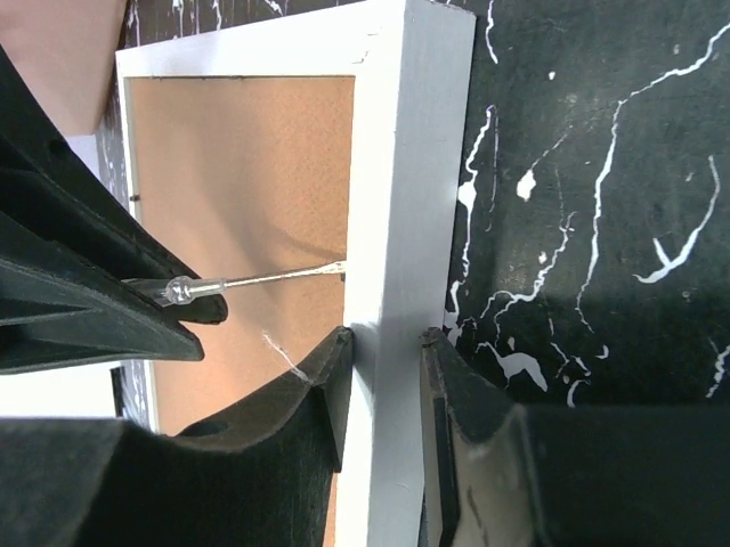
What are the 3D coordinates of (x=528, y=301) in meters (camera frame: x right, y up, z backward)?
(0.043, -0.007, -0.125)

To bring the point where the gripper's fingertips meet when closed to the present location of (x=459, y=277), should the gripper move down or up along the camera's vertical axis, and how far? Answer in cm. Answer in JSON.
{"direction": "up", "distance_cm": 1.8}

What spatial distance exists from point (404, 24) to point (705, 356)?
101 millimetres

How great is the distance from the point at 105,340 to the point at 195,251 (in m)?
0.13

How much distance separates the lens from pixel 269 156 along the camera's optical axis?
211 mm

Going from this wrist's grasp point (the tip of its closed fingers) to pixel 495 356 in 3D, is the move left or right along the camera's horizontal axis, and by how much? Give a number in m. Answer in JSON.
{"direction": "right", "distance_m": 0.031}

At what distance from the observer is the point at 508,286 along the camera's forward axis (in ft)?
0.43

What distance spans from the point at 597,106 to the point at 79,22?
1.504 ft

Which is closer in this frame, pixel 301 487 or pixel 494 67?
pixel 301 487

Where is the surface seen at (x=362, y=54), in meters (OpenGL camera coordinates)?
(0.000, 0.060, -0.135)

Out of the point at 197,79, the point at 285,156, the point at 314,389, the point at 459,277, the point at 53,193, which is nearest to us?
the point at 314,389

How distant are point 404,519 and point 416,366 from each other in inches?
2.24

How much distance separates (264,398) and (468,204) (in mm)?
79

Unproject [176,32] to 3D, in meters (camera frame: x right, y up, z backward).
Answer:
(-0.123, 0.159, -0.337)

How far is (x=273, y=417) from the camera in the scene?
0.08m

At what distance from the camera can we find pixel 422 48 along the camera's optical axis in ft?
0.41

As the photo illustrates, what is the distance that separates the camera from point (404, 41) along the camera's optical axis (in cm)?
12.3

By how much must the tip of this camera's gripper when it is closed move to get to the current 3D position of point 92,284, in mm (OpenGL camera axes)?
(-94, 16, -20)

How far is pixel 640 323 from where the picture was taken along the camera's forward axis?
0.10 metres

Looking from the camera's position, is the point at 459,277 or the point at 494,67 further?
the point at 459,277

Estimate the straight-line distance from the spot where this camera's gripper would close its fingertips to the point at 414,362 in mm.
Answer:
13

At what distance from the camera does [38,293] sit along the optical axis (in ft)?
0.57

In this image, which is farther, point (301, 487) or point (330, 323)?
point (330, 323)

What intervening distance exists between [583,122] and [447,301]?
0.216ft

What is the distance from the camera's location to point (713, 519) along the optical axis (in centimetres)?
2.7

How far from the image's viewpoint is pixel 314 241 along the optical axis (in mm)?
188

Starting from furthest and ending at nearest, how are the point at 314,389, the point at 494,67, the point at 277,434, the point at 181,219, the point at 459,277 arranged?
the point at 181,219, the point at 459,277, the point at 494,67, the point at 314,389, the point at 277,434
